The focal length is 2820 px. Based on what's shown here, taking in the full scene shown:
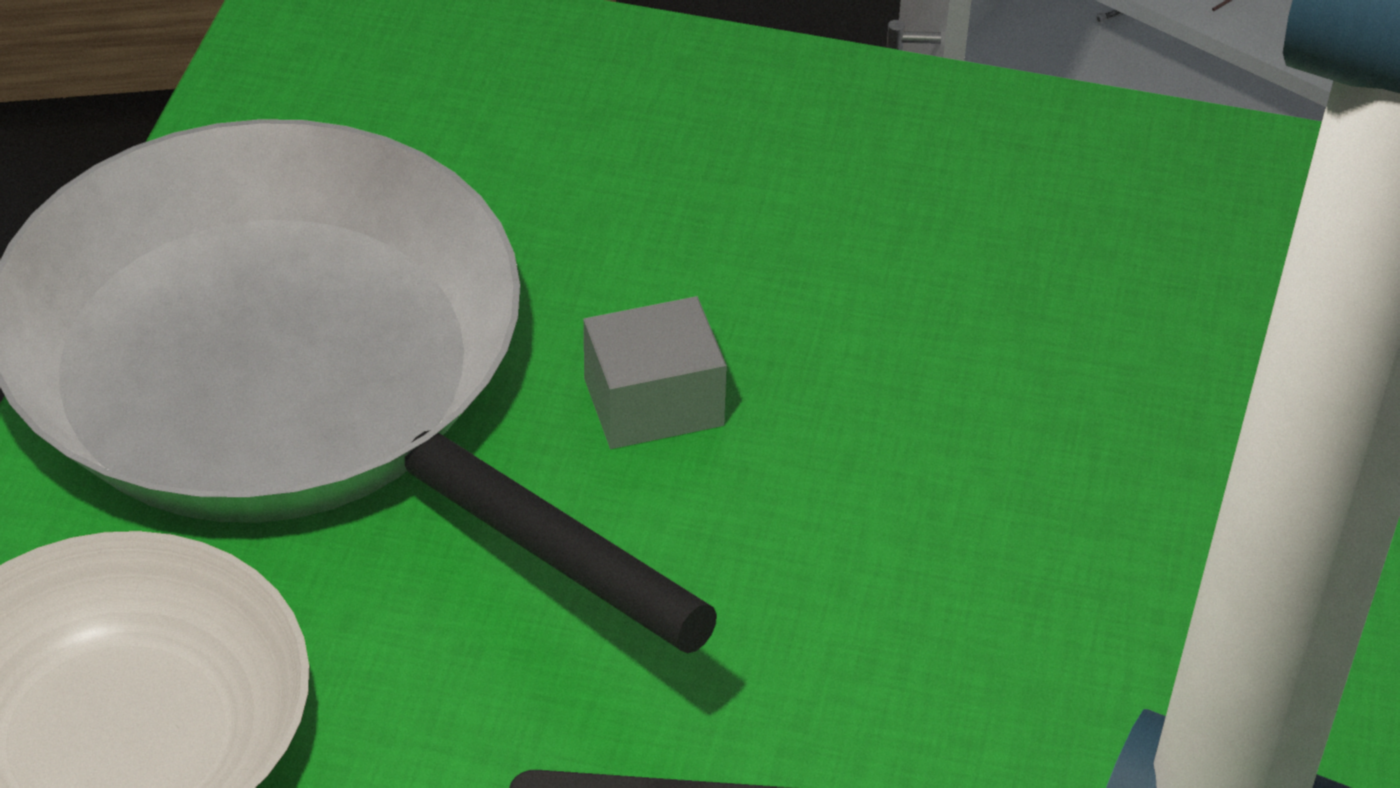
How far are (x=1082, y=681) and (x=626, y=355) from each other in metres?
0.25

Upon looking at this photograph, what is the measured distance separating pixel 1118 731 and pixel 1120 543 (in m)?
0.10

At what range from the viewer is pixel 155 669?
118.3cm

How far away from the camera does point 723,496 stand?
126.0 centimetres

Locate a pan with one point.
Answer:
(285, 338)

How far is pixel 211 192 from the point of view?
1360mm

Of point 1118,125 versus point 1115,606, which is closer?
point 1115,606

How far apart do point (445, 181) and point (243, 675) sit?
0.28 meters

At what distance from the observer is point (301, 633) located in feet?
3.80

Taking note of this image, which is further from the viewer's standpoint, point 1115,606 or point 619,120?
point 619,120

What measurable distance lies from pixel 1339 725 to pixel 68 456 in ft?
1.80

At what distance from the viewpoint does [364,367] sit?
130.4cm

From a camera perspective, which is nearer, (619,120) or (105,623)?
(105,623)

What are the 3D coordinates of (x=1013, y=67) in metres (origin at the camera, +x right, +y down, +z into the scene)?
(0.261, -0.272, 2.350)

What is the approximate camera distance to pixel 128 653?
1.19 m

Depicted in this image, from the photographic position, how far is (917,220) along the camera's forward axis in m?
1.38

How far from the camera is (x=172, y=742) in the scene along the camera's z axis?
3.800 ft

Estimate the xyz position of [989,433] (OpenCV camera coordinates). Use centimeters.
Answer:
(13.2, 1.8, 128.9)
